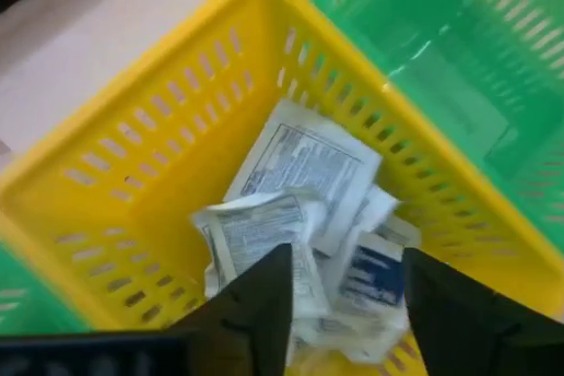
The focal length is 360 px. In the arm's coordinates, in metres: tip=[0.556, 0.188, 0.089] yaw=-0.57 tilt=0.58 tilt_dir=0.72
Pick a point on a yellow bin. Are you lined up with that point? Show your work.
Yellow bin: at (110, 176)
Where the gripper would land: (335, 264)
Offset right in the picture ~ -0.083 m
Offset up in the picture ~ 0.032 m
Picture right, in the arm's axes = (cos(yaw), sin(yaw)) = (cos(-0.57), sin(-0.57)) = (0.842, -0.540)
Picture up, in the arm's axes = (-sin(yaw), cos(yaw)) = (0.540, 0.842)
Move = offset right * picture right + offset up * picture up = -0.083 * (0.842, -0.540) + 0.032 * (0.540, 0.842) = (-0.053, 0.072) m
New position = tip + move = (0.556, 0.188) + (-0.053, 0.072) = (0.503, 0.260) m
Length of the move = sqrt((-0.053)**2 + 0.072**2) = 0.089 m
Lined up (within 0.02 m)? 0.089 >= 0.02, so no
